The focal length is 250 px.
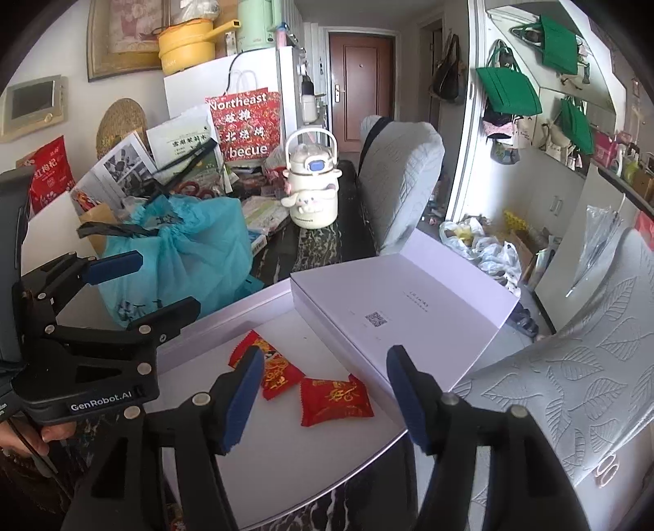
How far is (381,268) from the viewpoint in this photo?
374 mm

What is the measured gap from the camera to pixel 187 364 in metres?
0.278

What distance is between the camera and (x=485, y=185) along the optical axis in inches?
60.08

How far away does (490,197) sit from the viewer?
1599 mm

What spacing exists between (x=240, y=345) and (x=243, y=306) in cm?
4.7

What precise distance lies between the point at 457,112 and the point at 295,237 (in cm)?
179.1

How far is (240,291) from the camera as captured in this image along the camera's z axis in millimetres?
330

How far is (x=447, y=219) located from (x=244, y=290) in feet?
6.171

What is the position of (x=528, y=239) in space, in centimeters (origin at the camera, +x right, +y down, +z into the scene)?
(145.9, -31.1, 134.0)

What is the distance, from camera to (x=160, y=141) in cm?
48.5

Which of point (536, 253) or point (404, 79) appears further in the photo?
point (404, 79)

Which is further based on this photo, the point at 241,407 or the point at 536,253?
the point at 536,253

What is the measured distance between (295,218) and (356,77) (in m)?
3.610

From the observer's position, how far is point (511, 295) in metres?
0.301

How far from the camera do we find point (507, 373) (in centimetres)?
49.2

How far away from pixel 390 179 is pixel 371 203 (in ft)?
0.337

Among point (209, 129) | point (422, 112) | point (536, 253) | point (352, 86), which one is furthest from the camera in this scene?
point (352, 86)

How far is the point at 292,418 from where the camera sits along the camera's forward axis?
9.31 inches

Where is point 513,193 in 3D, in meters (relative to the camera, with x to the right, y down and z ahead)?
(1.543, -0.729, 1.529)

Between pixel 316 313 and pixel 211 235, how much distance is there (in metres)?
0.152

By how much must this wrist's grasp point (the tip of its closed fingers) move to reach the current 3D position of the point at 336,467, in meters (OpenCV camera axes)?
(0.011, 0.143, 0.066)

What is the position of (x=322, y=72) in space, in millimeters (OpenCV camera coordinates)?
(-26, -2806, 2468)

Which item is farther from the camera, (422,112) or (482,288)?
(422,112)

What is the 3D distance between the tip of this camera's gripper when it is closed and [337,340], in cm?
14.0

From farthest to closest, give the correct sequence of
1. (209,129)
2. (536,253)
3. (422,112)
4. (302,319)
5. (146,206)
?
1. (422,112)
2. (536,253)
3. (209,129)
4. (302,319)
5. (146,206)

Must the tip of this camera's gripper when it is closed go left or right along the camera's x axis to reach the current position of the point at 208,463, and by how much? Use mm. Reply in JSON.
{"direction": "left", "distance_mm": 32}

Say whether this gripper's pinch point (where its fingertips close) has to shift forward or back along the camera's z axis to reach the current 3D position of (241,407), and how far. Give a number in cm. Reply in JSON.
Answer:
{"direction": "back", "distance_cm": 4.7}
